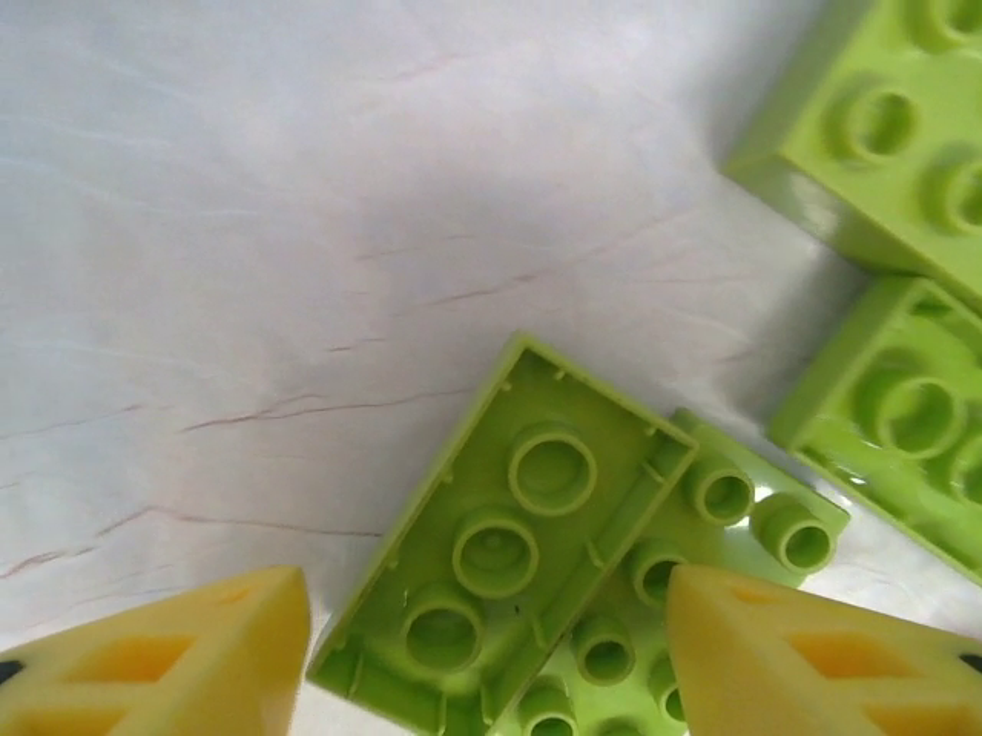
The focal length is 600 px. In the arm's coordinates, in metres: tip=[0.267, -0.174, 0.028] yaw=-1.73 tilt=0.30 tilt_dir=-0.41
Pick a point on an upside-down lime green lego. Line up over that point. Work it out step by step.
Upside-down lime green lego: at (507, 543)
Spot straight below the gripper: (485, 583)
Gap right in the picture ≈ 0.004 m
Gap up in the picture ≈ 0.005 m
Picture right, in the arm's axes = (cos(yaw), sin(yaw)) = (cos(-1.73), sin(-1.73)) = (-0.159, -0.987)
Picture up, in the arm's axes = (-sin(yaw), cos(yaw)) = (0.987, -0.159)
Move = gap right * picture right + gap up * picture up = 0.004 * (-0.159, -0.987) + 0.005 * (0.987, -0.159) = (0.004, -0.005) m
New position = tip + move = (0.267, -0.174) + (0.004, -0.005) = (0.271, -0.179) m
Length of the move = sqrt(0.004^2 + (-0.005)^2) = 0.006 m
Already lined up (within 0.02 m)? 0.006 < 0.02, so yes
